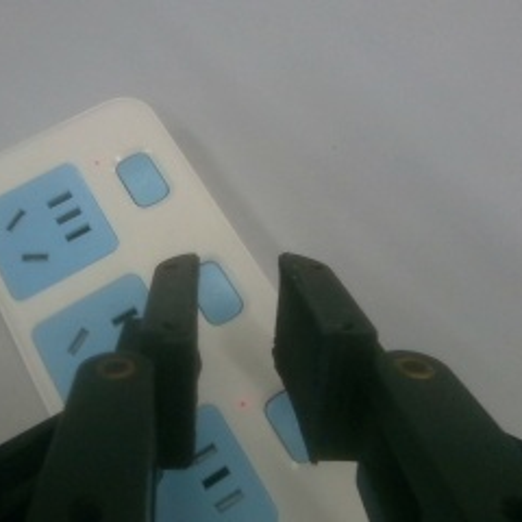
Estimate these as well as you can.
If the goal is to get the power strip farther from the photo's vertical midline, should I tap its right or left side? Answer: Right.
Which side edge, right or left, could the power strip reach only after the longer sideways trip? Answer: Right.
